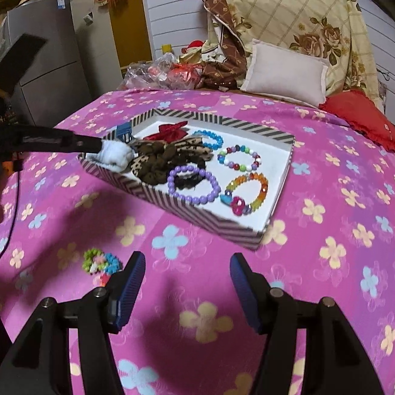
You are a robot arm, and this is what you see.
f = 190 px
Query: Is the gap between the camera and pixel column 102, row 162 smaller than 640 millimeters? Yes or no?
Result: Yes
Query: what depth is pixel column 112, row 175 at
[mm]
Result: 246 millimeters, roughly.
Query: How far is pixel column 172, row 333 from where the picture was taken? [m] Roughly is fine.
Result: 0.13 meters from the camera.
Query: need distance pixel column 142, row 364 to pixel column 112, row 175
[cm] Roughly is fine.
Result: About 24 centimeters.
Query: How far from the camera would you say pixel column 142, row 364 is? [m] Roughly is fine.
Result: Somewhere near 0.11 meters.
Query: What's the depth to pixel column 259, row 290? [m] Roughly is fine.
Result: About 0.08 meters.
